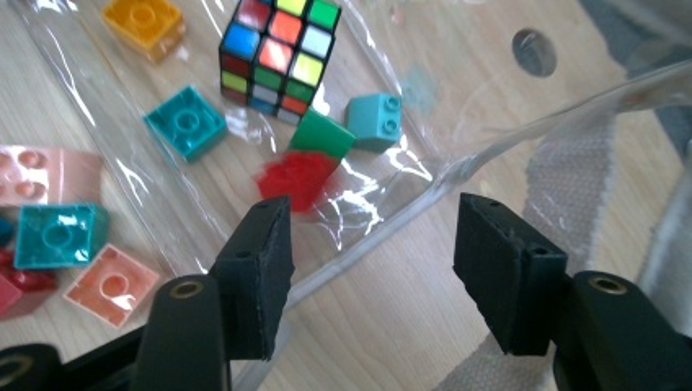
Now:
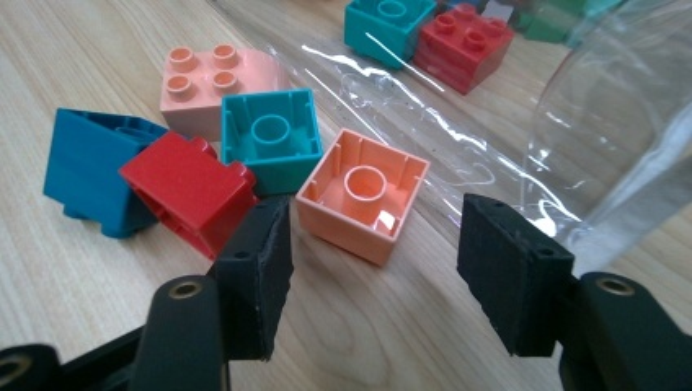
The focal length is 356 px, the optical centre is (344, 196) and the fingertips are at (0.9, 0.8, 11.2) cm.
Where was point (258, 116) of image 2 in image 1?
[50, 224]
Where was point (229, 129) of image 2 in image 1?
[23, 236]
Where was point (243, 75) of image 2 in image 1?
[45, 178]
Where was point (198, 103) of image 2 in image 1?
[3, 200]
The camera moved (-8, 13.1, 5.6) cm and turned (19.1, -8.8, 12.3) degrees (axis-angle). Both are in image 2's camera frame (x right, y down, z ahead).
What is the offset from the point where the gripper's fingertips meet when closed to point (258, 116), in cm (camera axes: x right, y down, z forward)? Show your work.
Match in image 1: (50, 224)
Lens distortion: small
Corrected for the turn = (50, 224) rotated by (-19.1, 8.8, -12.3) degrees = (131, 400)
Parallax in y = 400 - 116 = 284 px
Pixels from centre = 400 - 196 = 204 px
Depth = (focal length * move down - pixels from centre * move ahead) / parallax = (356 * 13.1 - 204 * 5.6) / 284 = (4663.6 - 1142.4) / 284 = 3521.2 / 284 = 12.4 cm
Right of the camera = (x - centre x) * depth / focal length = (258 - 344) * 12.4 / 356 = -3.0 cm
Down from the camera = (y - centre y) * depth / focal length = (116 - 196) * 12.4 / 356 = -2.8 cm
From the fingertips = (right, down, depth) - fingertips = (-3.0, -2.8, 12.4) - (0.9, 0.8, 11.2) = (-3.9, -3.6, 1.2) cm
Between the fingers? no
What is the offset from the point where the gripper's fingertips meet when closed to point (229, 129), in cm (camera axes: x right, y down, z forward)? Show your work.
Match in image 1: (23, 236)
Lens distortion: small
Corrected for the turn = (23, 236) rotated by (-19.1, 8.8, -12.3) degrees = (106, 418)
Parallax in y = 418 - 129 = 289 px
Pixels from centre = 418 - 196 = 222 px
Depth = (focal length * move down - pixels from centre * move ahead) / parallax = (356 * 13.1 - 222 * 5.6) / 289 = (4663.6 - 1243.2) / 289 = 3420.4 / 289 = 11.8 cm
Right of the camera = (x - centre x) * depth / focal length = (229 - 344) * 11.8 / 356 = -3.8 cm
Down from the camera = (y - centre y) * depth / focal length = (129 - 196) * 11.8 / 356 = -2.2 cm
From the fingertips = (right, down, depth) - fingertips = (-3.8, -2.2, 11.8) - (0.9, 0.8, 11.2) = (-4.7, -3.0, 0.6) cm
Between the fingers? no
